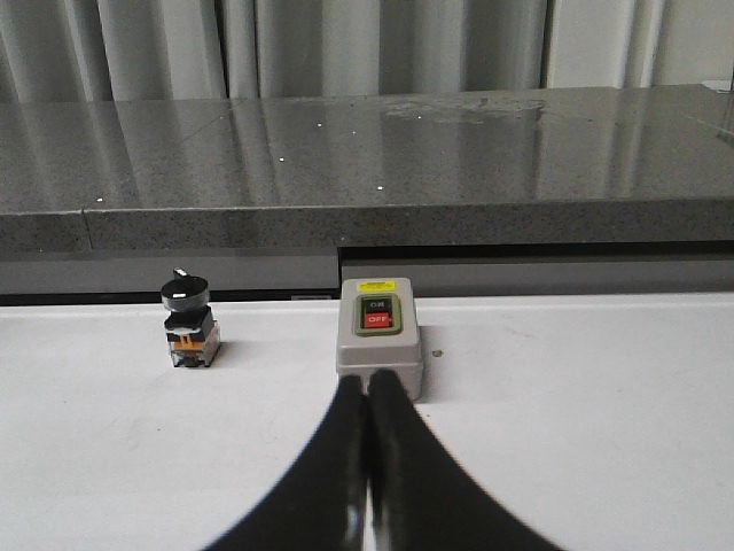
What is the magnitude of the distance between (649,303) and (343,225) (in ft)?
0.93

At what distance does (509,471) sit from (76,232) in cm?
41.0

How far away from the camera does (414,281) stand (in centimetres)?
53.4

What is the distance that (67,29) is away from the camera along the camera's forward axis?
1.05 meters

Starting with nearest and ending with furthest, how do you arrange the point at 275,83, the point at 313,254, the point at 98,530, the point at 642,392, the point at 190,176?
1. the point at 98,530
2. the point at 642,392
3. the point at 313,254
4. the point at 190,176
5. the point at 275,83

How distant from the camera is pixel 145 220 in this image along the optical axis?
19.67 inches

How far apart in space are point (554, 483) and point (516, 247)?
236 millimetres

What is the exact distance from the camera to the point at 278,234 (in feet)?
1.65

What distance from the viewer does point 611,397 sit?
0.40 m

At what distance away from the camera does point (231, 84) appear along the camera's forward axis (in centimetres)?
105.8

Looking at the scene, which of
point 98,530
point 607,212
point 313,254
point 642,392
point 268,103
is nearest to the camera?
point 98,530

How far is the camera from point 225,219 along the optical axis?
49.7 centimetres

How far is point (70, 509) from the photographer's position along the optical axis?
32.6 cm

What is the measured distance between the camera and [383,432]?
0.09 metres

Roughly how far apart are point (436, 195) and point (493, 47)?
2.195ft

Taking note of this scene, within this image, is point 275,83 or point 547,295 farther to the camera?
point 275,83

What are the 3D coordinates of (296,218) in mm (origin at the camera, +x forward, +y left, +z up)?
(495, 59, 38)

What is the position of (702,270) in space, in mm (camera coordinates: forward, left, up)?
(516, -307, -7)

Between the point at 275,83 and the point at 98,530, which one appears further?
the point at 275,83

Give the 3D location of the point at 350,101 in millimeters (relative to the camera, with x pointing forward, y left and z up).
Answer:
(991, 23, 281)

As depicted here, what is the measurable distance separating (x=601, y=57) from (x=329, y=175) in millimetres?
690

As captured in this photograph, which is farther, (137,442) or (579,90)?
(579,90)

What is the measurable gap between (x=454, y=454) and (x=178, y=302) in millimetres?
223
